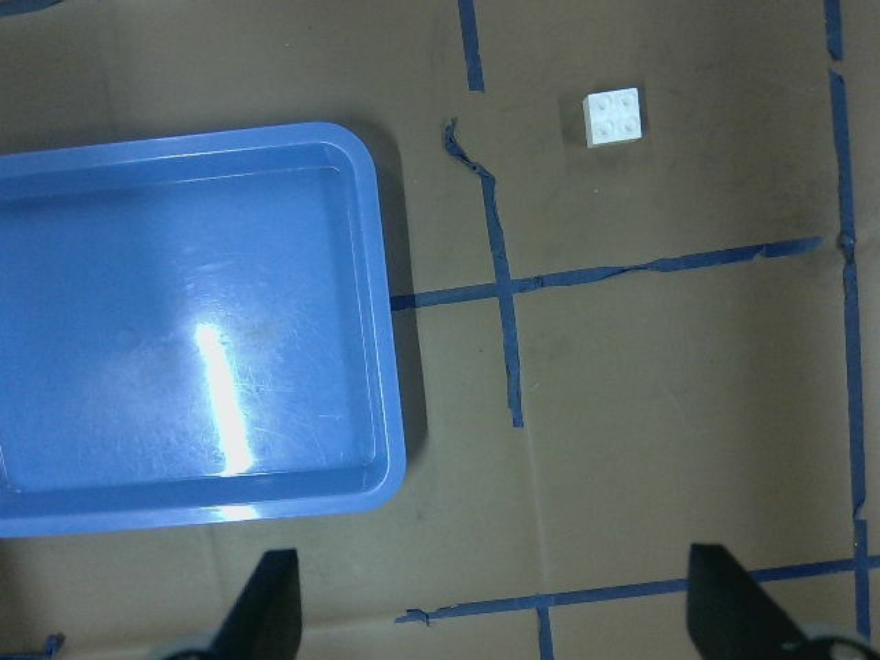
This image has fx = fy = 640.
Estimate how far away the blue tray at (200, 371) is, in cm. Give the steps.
True size ≈ 26.2 cm
Edges: (175, 138), (204, 522)
Apparent size = sqrt((204 - 175)^2 + (522 - 138)^2) = 385 px
Depth = focal length * true size / apparent size = 640 * 26.2 / 385 = 43.6 cm
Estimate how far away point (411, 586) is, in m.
0.487
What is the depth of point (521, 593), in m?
0.486
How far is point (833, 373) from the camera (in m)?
0.454
